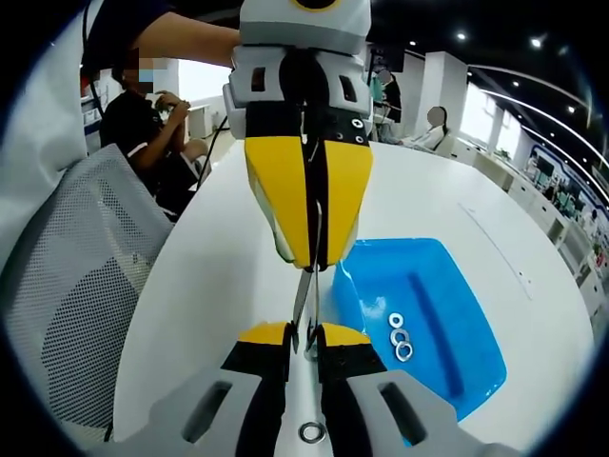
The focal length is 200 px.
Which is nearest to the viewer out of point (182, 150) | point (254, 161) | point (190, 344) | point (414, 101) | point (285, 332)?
point (254, 161)

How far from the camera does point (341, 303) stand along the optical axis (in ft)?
0.56

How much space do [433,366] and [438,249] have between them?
12.0 cm

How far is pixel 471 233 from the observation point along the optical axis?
29.6 cm

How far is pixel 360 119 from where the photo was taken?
81 millimetres

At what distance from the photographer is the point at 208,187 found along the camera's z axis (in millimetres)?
346

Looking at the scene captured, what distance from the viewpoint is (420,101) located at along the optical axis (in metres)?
3.02

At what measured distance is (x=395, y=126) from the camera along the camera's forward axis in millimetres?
2072

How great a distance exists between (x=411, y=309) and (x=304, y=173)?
18.1 cm

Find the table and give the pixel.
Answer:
(207, 295)

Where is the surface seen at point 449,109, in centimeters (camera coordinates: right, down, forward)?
(278.8, -242.6, 264.0)

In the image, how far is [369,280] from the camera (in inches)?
7.80

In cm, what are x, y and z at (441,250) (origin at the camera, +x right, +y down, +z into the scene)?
(14.2, 1.9, 18.0)

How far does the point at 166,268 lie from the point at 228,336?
118 millimetres

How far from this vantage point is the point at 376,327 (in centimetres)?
16.1

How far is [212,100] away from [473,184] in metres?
4.63

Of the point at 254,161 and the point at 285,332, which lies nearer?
the point at 254,161

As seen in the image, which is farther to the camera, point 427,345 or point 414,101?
point 414,101
